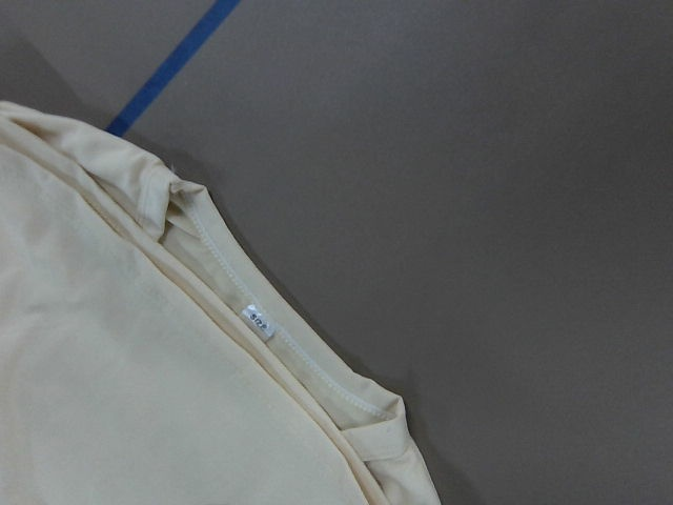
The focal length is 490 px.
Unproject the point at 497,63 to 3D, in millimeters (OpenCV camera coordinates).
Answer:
(74, -87, 225)

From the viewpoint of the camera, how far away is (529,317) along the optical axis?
235 mm

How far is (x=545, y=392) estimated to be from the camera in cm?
23.7

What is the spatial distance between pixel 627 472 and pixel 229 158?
25.2cm

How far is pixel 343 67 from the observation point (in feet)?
0.79

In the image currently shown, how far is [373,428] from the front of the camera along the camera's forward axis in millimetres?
256

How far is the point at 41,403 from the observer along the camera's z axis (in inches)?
11.84

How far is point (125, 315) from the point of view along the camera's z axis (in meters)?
0.28

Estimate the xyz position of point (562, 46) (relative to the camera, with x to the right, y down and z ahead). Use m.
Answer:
(0.101, -0.092, 0.218)

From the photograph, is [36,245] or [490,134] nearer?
[490,134]

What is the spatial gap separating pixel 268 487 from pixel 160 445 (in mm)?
68

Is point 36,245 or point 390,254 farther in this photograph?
point 36,245

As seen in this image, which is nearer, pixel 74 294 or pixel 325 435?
pixel 325 435

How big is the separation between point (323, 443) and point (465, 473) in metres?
0.07

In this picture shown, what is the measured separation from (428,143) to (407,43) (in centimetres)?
4.9

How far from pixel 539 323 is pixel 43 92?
0.30 metres

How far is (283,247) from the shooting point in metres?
0.26

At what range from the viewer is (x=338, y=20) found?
0.24m

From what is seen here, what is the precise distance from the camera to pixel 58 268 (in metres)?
0.28

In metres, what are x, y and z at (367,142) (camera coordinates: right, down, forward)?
(0.015, -0.054, 0.243)

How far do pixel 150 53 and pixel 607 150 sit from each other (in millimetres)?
235

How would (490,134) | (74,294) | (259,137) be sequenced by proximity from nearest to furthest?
(490,134) → (259,137) → (74,294)

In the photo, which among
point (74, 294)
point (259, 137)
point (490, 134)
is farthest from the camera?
point (74, 294)
